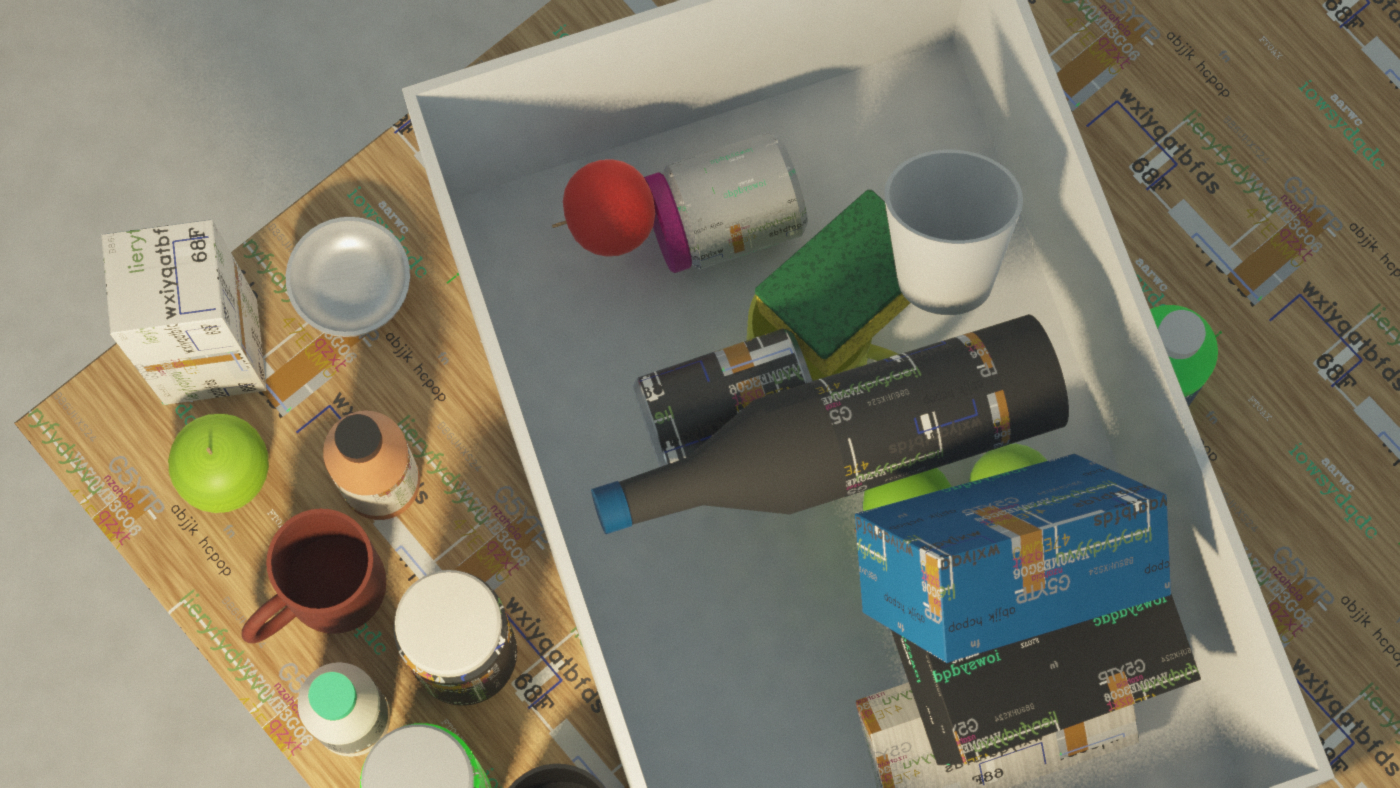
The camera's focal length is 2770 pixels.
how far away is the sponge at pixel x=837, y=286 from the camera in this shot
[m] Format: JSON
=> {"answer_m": 1.83}
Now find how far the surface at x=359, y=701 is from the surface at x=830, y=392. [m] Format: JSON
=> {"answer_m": 0.37}
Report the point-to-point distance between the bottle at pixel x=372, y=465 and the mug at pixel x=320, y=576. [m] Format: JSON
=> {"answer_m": 0.13}
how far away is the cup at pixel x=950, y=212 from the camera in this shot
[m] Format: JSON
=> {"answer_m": 1.81}
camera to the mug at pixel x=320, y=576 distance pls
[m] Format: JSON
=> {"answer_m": 1.91}
